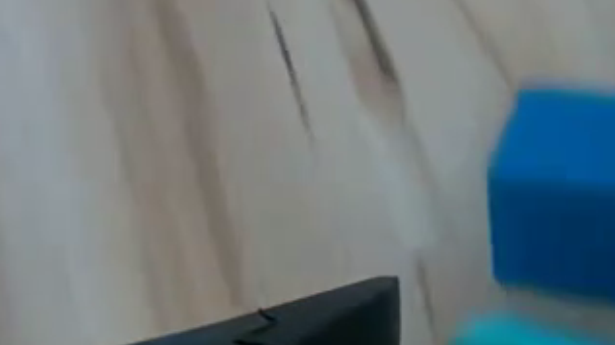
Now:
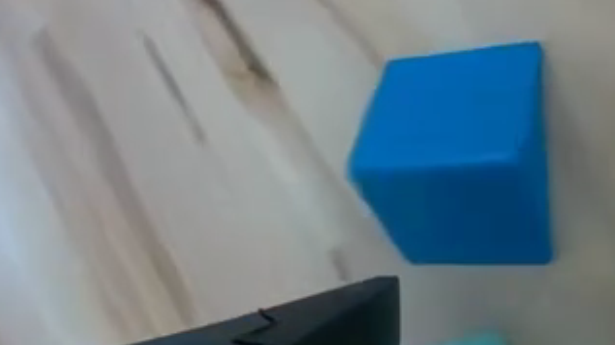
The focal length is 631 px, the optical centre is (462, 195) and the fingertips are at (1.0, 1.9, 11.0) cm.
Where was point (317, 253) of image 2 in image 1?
[401, 252]
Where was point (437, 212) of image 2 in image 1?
[548, 233]
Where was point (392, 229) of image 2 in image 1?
[497, 241]
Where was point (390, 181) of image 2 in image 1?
[517, 194]
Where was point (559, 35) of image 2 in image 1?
out of view
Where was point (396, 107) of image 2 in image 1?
[535, 129]
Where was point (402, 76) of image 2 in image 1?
[541, 103]
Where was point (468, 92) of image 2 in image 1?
[614, 127]
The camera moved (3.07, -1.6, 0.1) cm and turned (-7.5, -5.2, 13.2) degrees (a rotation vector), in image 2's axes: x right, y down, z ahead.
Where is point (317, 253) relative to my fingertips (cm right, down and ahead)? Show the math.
Match in image 1: (401, 252)
Lens distortion: small
With the camera's turn undone = (401, 252) rotated by (7.5, 5.2, -13.2) degrees = (463, 176)
Parallax in x = 463 - 317 = 146 px
Pixels from centre = 463 - 462 = 1 px
Depth = (focal length × move right - pixels from centre × move ahead) / parallax = (631 × 3.07 - 1 × 0.1) / 146 = (1937.17 - 0.1) / 146 = 1937.07 / 146 = 13.3 cm
Right of the camera = (x - centre x) × depth / focal length = (317 - 462) × 13.3 / 631 = -3.1 cm
Down from the camera = (y - centre y) × depth / focal length = (253 - 195) × 13.3 / 631 = 1.2 cm
From the fingertips = (right, down, depth) - fingertips = (-3.1, 1.2, 13.3) - (1.0, 1.9, 11.0) = (-4.1, -0.7, 2.3) cm
Between the fingers? no
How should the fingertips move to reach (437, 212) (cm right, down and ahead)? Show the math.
Match in image 1: (548, 233)
Lens distortion: small
With the camera's turn undone = (548, 233) rotated by (7.5, 5.2, -13.2) degrees = (604, 123)
Parallax in x = 604 - 437 = 167 px
Pixels from centre = 604 - 462 = 142 px
Depth = (focal length × move right - pixels from centre × move ahead) / parallax = (631 × 3.07 - 142 × 0.1) / 167 = (1937.17 - 14.2) / 167 = 1922.97 / 167 = 11.5 cm
Right of the camera = (x - centre x) × depth / focal length = (437 - 462) × 11.5 / 631 = -0.5 cm
Down from the camera = (y - centre y) × depth / focal length = (212 - 195) × 11.5 / 631 = 0.3 cm
From the fingertips = (right, down, depth) - fingertips = (-0.5, 0.3, 11.5) - (1.0, 1.9, 11.0) = (-1.5, -1.6, 0.5) cm
Between the fingers? maybe
